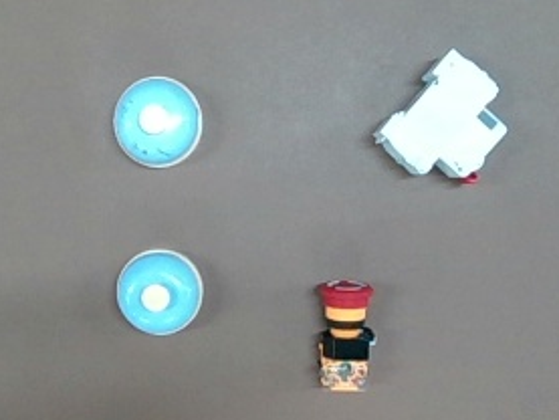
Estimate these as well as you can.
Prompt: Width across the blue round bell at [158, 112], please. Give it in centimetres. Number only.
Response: 6.0

